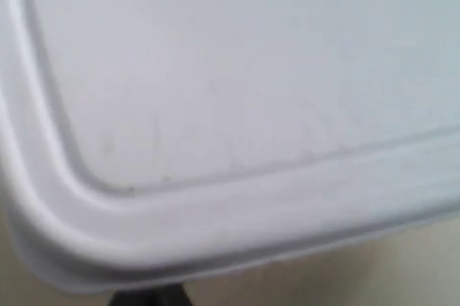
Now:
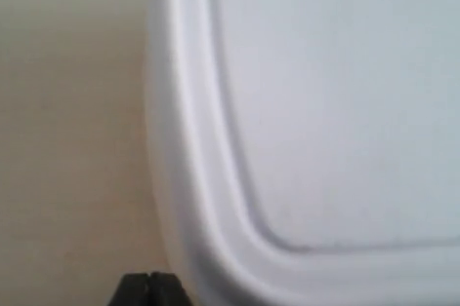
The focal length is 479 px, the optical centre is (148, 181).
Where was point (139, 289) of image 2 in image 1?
on the gripper
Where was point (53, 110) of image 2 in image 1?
out of view
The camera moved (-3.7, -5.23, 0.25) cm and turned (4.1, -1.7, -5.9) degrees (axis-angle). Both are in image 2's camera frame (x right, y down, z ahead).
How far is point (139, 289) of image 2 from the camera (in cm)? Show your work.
In image 1: it moves with the camera, so can't triangulate
Estimated depth: about 10.5 cm
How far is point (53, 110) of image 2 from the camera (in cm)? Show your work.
In image 1: out of view, so can't triangulate
Estimated depth: about 17.2 cm
